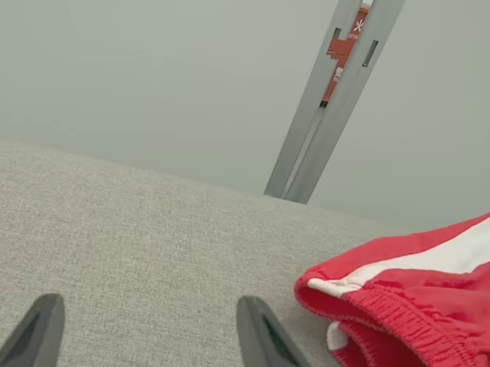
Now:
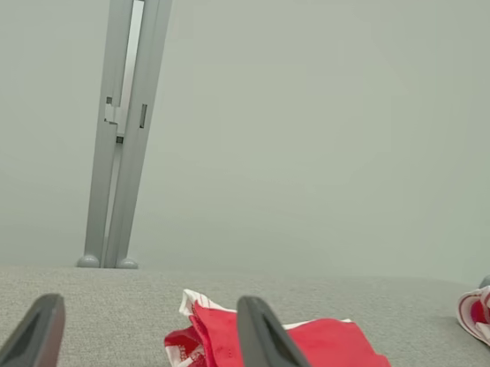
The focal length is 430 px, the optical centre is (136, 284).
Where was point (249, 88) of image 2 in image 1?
out of view
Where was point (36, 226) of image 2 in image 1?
[224, 157]
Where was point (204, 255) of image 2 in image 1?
[390, 219]
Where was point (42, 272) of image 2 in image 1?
[257, 196]
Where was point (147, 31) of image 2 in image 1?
out of view
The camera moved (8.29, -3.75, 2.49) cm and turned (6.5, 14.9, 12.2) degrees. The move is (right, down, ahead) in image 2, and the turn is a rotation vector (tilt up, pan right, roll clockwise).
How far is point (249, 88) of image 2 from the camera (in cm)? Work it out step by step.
Match in image 1: out of view, so can't triangulate
Estimated depth: about 68.0 cm
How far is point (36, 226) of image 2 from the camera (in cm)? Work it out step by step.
Match in image 1: (224, 157)
Lens distortion: small
Without the rotation = (224, 157) rotated by (-6.5, -14.9, -12.2) degrees = (88, 206)
Shift in x = 88 - 36 = 52 px
Pixels from centre = 88 - 136 = -48 px
Depth = (focal length * move right - pixels from centre * move ahead) / shift = (430 * 8.29 - (-48) * 2.49) / 52 = (3564.7 - (-119.52)) / 52 = 3684.22 / 52 = 70.9 cm
